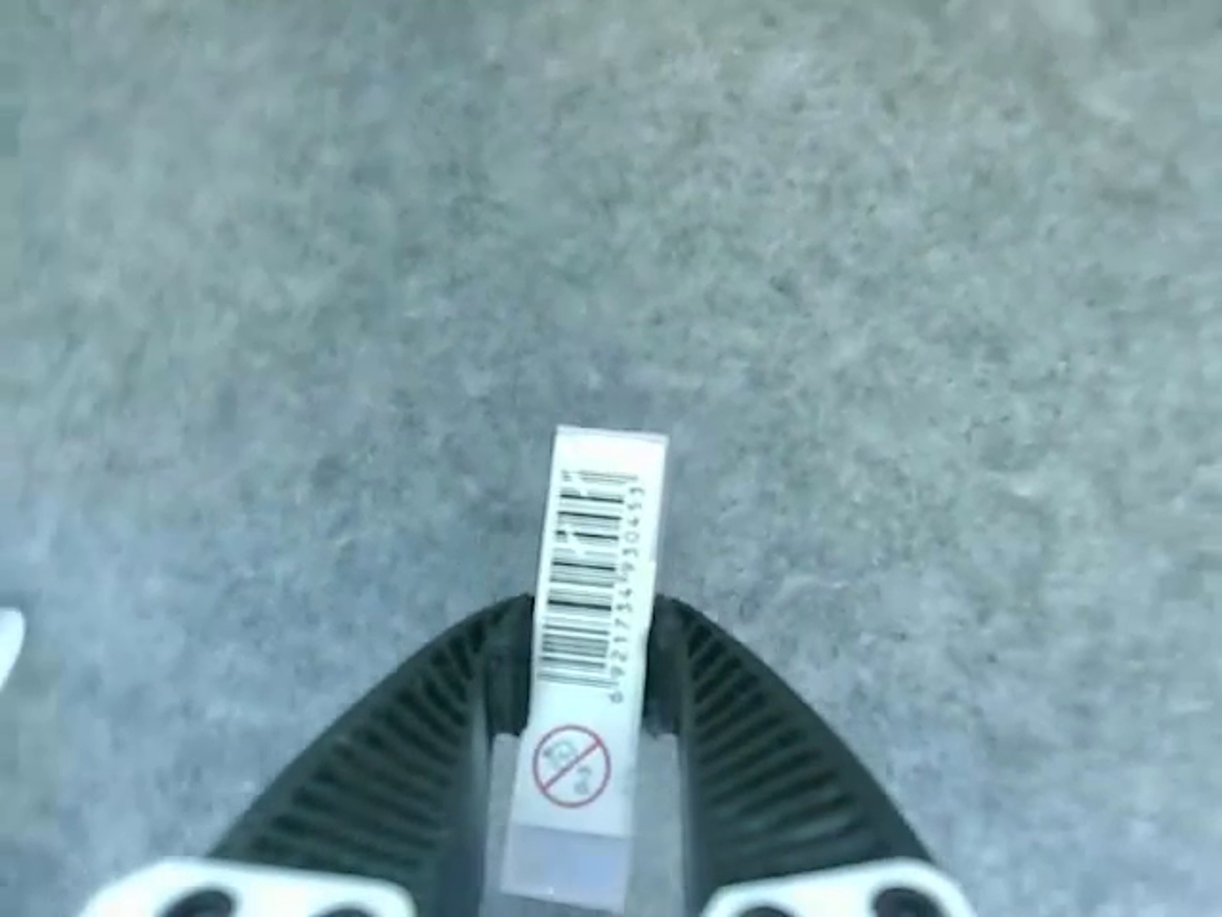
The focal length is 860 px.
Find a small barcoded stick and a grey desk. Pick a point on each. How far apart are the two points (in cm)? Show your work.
Small barcoded stick: pixel (608, 554), depth ≈ 12.7 cm
Grey desk: pixel (955, 287), depth ≈ 15.3 cm
Offset across the image ≈ 7.5 cm
Depth offset = 15.3 - 12.7 = 2.6 cm
Distance = √(offset across the image² + depth offset²) = √(7.5² + 2.6²) = 7.9 cm
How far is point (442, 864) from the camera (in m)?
0.080
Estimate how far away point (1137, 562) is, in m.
0.141
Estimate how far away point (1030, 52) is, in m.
0.157
